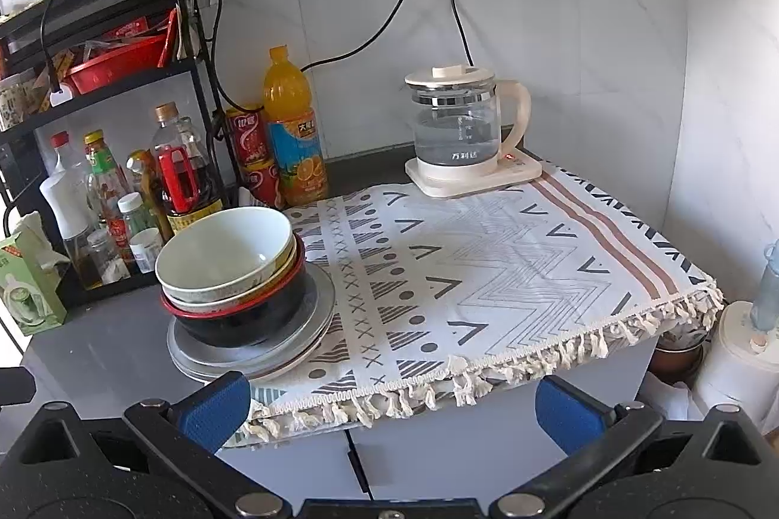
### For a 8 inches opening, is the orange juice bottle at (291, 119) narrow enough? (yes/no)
yes

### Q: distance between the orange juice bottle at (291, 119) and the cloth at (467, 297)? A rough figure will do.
16 inches

